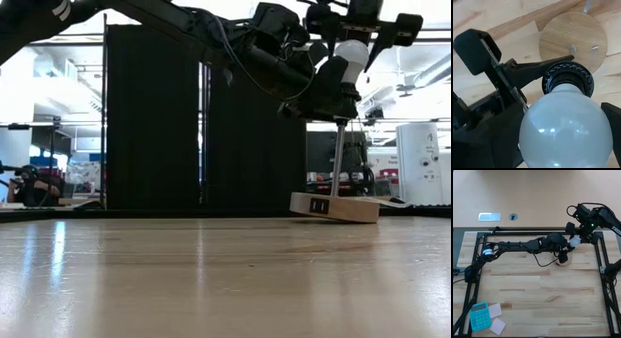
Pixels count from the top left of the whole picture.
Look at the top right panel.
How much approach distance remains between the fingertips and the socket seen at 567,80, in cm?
Roughly 4.1 centimeters.
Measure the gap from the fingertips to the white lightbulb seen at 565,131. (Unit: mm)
Looks like 30 millimeters.
